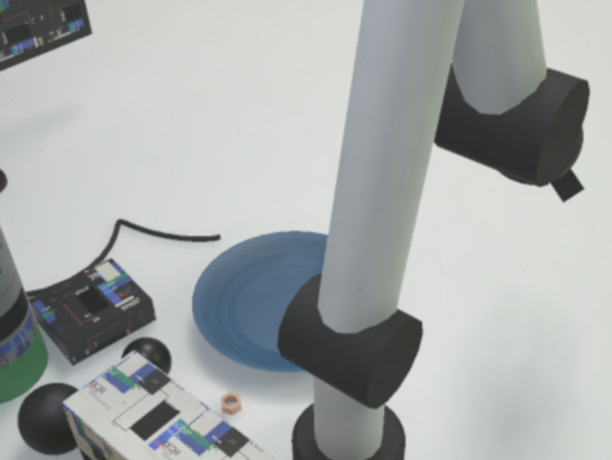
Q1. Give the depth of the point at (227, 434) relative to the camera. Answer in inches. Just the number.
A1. 21.4

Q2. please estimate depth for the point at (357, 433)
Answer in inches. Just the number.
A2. 22.2

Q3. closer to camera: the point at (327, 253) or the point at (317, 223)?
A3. point at (327, 253)

